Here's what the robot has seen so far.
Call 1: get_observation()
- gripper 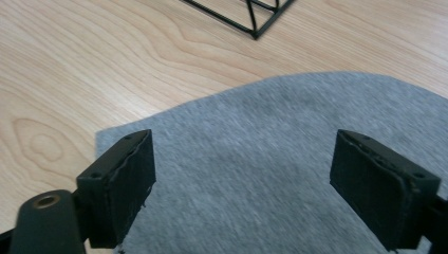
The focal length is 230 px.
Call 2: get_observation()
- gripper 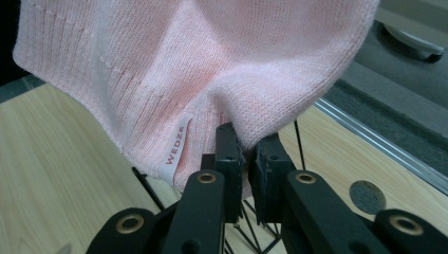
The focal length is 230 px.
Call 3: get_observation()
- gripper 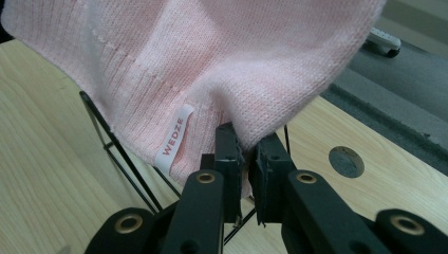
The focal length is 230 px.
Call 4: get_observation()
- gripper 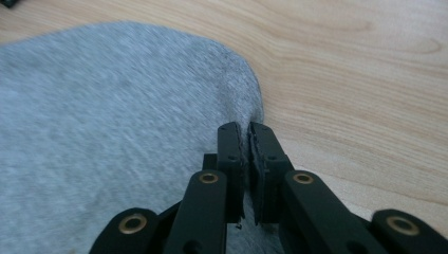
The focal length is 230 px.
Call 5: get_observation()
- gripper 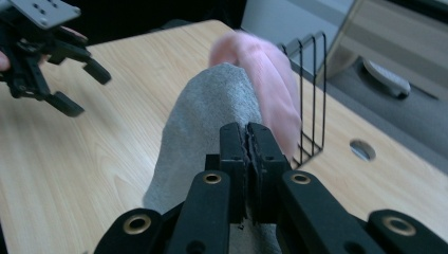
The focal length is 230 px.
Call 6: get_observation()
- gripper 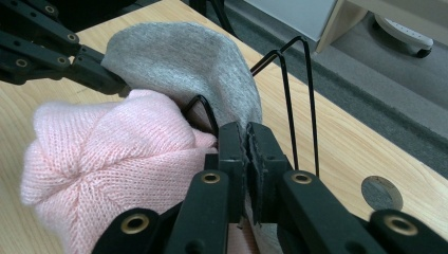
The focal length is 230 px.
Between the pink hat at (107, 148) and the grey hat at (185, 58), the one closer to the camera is the pink hat.
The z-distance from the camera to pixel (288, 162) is 7.8 cm.
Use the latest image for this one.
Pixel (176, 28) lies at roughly 11.6 cm from the camera.
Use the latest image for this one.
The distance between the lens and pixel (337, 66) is 129.4 cm.
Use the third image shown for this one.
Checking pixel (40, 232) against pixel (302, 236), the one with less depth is pixel (302, 236).
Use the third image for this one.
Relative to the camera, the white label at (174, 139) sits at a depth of 13.6 cm.
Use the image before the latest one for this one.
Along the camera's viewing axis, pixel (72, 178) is 31.6 cm out.
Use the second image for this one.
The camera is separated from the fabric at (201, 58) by 13.9 cm.
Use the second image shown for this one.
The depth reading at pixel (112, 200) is 32.3 cm.
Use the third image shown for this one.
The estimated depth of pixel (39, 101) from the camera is 33.7 cm.
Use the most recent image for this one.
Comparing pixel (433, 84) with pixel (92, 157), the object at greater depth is pixel (433, 84).
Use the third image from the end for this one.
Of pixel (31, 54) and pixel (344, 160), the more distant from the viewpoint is pixel (31, 54).
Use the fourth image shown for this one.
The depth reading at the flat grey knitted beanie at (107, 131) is 12.5 cm.
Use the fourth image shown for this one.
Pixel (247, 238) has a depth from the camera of 8.2 cm.
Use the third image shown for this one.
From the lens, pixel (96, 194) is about 26.5 cm away.
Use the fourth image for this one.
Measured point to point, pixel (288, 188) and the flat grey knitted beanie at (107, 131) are 10.1 cm apart.
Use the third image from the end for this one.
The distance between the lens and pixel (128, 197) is 9.2 cm.
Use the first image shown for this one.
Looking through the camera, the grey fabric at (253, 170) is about 12.9 cm away.
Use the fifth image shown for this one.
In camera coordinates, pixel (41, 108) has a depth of 38.9 cm.
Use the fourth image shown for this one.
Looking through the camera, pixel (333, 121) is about 12.6 cm away.
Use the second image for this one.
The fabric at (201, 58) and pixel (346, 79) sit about 137.1 cm from each other.
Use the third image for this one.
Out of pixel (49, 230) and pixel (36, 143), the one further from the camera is pixel (36, 143).
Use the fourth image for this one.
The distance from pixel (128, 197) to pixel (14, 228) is 6.3 cm.
